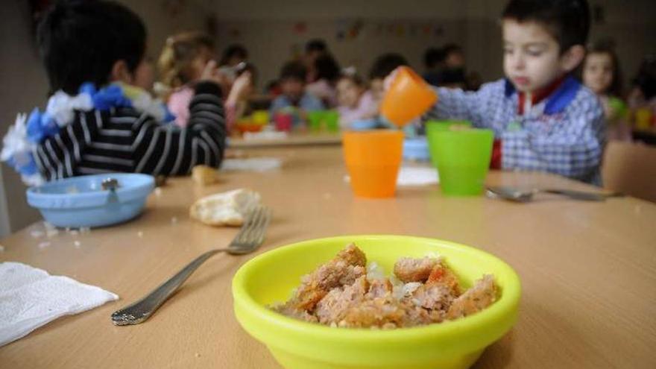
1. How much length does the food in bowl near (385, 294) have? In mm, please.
131 mm.
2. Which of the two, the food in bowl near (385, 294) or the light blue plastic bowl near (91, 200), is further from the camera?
The light blue plastic bowl.
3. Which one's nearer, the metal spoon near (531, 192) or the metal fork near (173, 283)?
The metal fork.
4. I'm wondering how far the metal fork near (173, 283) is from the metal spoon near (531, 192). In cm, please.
38.0 cm.
